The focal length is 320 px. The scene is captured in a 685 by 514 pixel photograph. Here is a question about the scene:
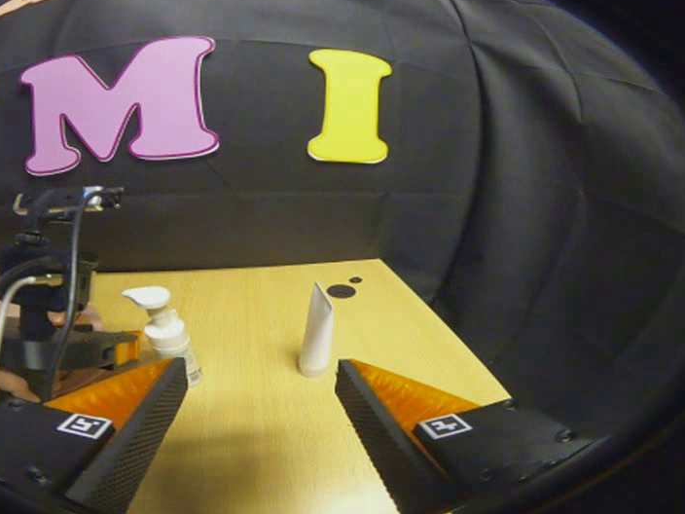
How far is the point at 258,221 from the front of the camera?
57.4 centimetres

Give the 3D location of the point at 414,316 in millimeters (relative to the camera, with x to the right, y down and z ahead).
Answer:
(131, 118, 537)

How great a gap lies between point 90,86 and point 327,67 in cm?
41.8

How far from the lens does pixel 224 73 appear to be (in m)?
0.403

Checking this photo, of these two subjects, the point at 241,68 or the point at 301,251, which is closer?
the point at 241,68

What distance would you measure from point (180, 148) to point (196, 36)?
0.234 meters

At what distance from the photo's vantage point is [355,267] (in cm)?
69.7

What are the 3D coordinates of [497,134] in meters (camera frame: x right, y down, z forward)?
(0.404, -0.321, 0.643)

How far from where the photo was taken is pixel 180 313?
18.40 inches

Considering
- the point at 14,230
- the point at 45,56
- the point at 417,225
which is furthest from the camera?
the point at 417,225

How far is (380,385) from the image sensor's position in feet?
0.418

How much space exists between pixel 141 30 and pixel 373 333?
696 millimetres

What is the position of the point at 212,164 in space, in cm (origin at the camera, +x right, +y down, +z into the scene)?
(-21.3, -18.2, 47.2)

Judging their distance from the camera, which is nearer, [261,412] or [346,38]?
[261,412]

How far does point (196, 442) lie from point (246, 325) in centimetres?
23.9

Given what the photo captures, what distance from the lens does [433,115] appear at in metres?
0.601

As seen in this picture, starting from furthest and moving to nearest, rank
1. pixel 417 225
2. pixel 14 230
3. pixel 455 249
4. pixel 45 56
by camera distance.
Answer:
pixel 455 249 > pixel 417 225 > pixel 14 230 > pixel 45 56

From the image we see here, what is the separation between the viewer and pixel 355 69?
1.604 feet

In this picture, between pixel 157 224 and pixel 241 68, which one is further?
pixel 157 224

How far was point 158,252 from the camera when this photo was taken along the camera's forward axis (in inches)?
21.27

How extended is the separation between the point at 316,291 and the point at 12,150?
0.596 m

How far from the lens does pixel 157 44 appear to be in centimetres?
32.7

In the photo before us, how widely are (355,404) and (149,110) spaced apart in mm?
526
